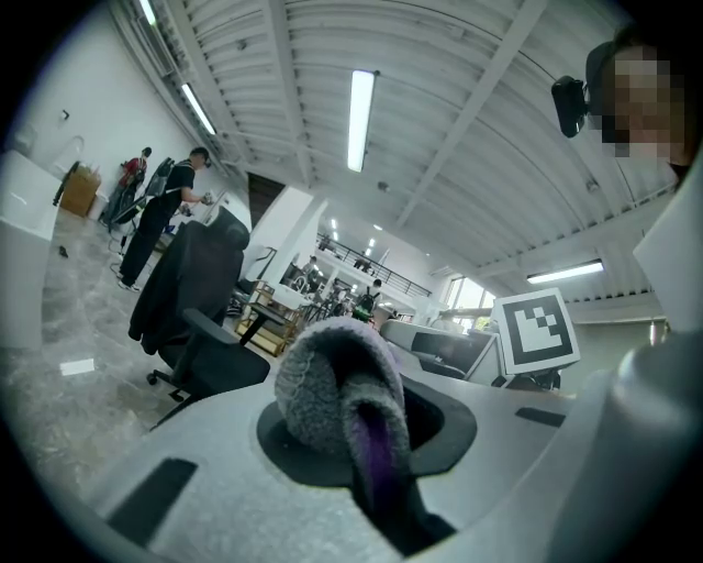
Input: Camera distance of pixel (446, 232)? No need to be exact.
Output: 2.7 metres
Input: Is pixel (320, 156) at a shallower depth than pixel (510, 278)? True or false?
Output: true
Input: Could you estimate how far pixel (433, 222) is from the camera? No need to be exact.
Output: 2.7 metres
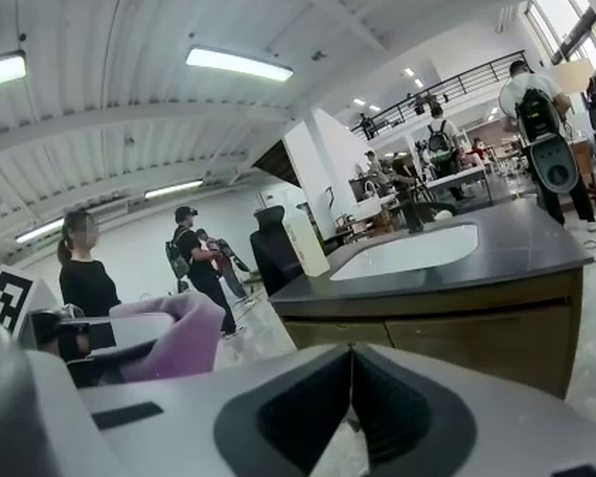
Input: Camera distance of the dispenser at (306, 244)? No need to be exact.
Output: 0.7 metres
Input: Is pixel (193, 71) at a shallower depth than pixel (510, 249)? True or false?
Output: false
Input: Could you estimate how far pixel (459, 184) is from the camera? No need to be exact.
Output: 2.1 metres
